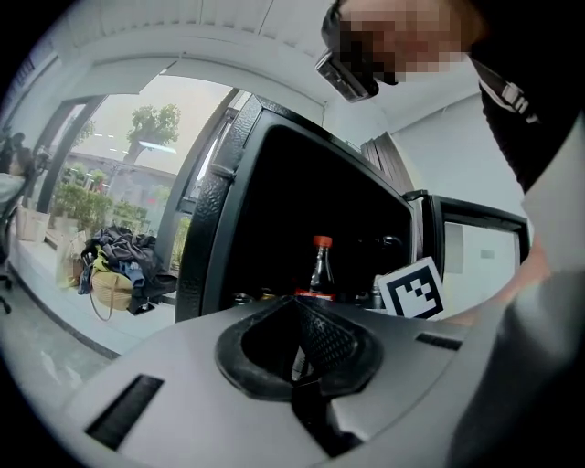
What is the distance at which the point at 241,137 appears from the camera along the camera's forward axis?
105 mm

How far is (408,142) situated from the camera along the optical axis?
1.260 meters

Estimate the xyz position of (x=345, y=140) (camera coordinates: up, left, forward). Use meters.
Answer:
(0.738, -0.417, 0.958)

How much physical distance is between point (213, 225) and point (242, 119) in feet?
0.344

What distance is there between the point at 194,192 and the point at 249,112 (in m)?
0.923

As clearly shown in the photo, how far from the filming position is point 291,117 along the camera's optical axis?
128mm

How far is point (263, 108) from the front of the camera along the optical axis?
0.115 metres

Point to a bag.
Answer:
(111, 290)

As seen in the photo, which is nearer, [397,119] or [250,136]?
[250,136]

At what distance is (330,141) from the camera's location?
14.8 centimetres

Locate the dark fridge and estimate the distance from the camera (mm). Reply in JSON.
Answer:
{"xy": [217, 214], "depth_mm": 93}

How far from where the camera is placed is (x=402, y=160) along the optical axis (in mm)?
590

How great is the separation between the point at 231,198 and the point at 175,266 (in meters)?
0.994

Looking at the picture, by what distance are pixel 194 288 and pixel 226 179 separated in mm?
85

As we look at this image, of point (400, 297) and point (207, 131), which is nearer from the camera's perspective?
point (400, 297)

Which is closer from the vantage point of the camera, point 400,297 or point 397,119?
point 400,297

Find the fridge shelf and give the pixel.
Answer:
(251, 295)

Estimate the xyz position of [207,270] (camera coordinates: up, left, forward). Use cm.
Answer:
(-2.8, 6.1, 8.7)

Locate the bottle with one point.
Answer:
[320, 269]

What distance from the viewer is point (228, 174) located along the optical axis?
3.86 inches

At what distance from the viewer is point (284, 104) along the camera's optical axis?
3.338 feet
